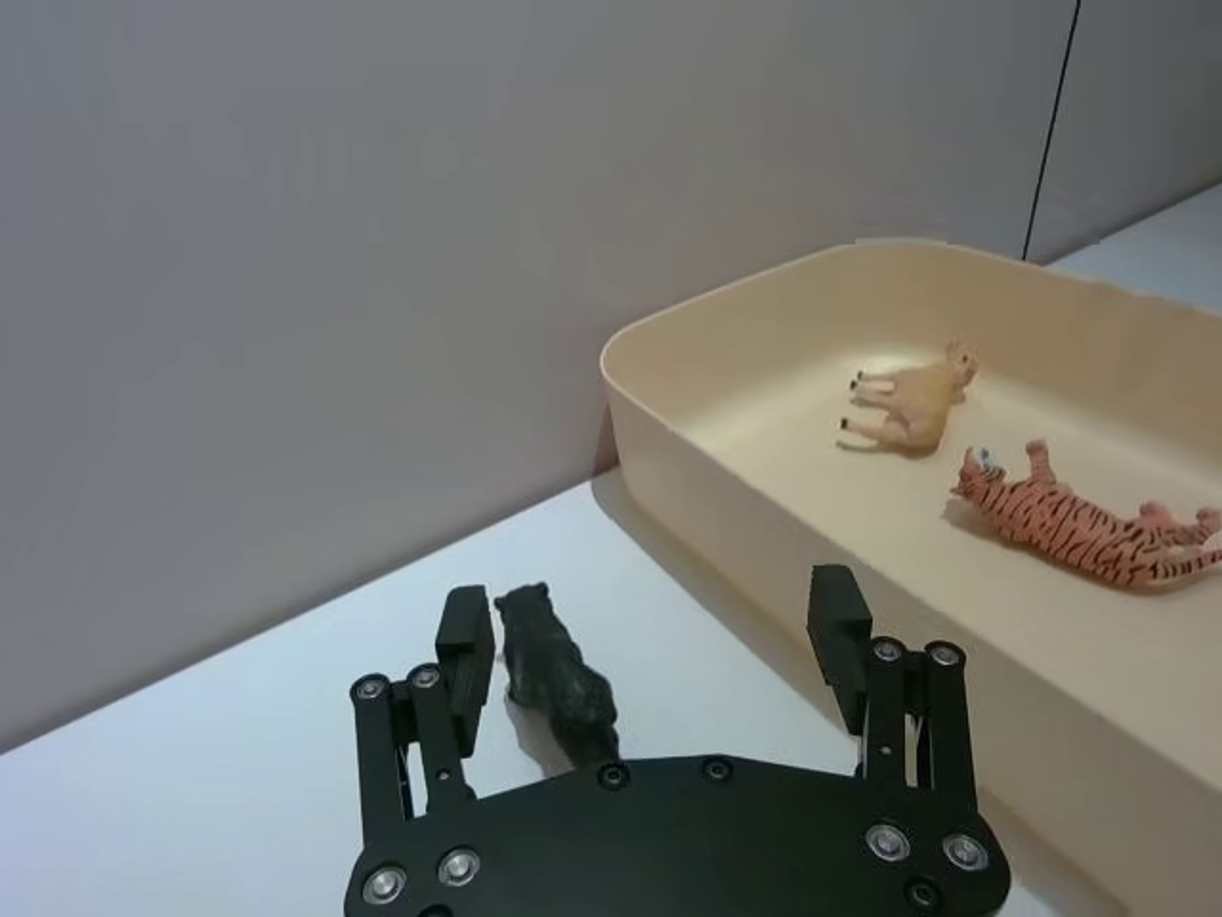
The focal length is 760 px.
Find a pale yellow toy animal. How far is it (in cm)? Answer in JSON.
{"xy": [923, 392], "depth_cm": 40.8}
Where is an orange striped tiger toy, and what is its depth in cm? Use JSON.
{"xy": [1037, 511], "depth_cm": 33.3}
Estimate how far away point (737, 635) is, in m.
0.323
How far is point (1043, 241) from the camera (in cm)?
59.2
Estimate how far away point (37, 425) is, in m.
0.246
